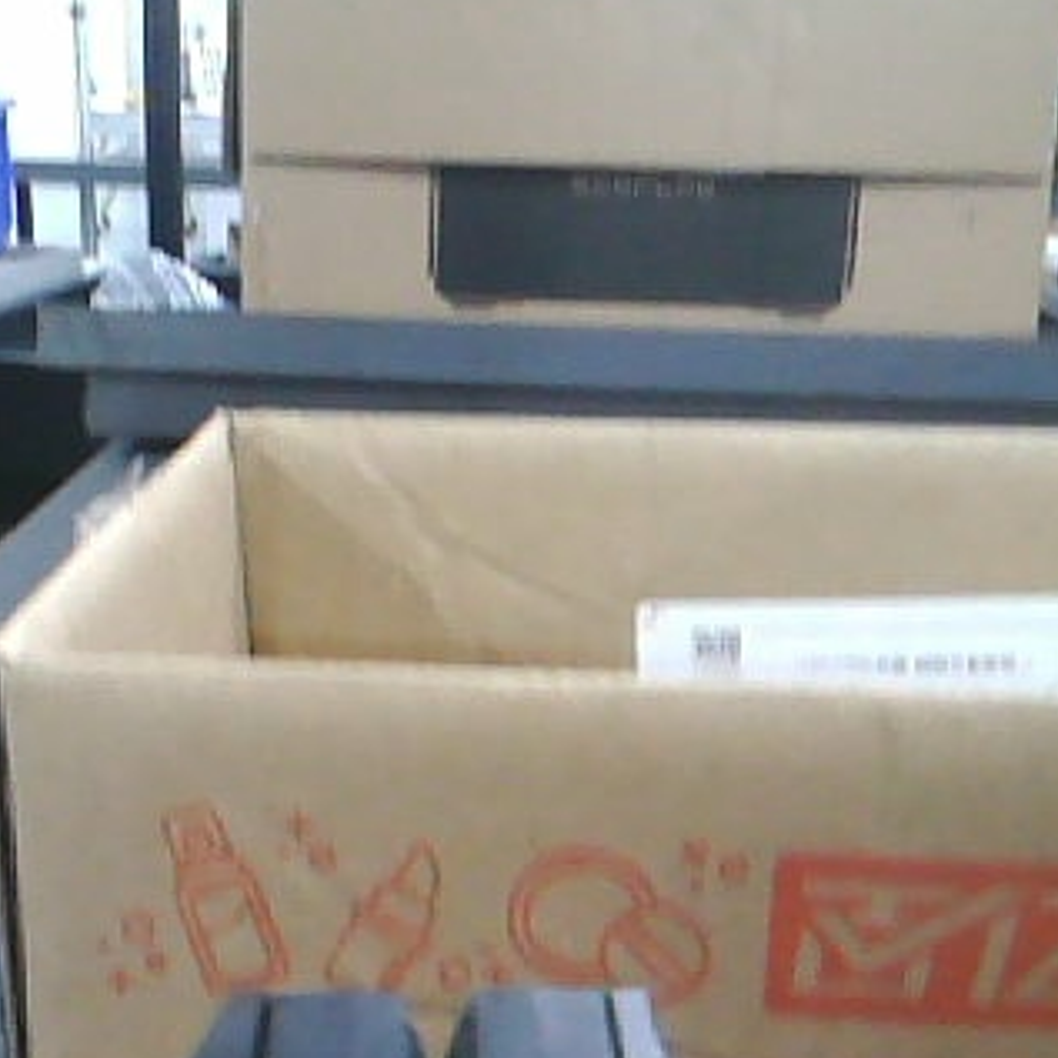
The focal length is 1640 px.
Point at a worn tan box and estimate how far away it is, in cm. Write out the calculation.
Location: (625, 128)
Opposite edges: (246, 124), (1057, 133)
Apparent size = sqrt((1057 - 246)^2 + (133 - 124)^2) = 811 px
True size: about 45.1 cm
Depth = focal length * true size / apparent size = 1640 * 45.1 / 811 = 91.2 cm
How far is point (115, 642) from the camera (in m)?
0.265
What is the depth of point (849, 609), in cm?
33.6
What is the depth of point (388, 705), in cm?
20.3
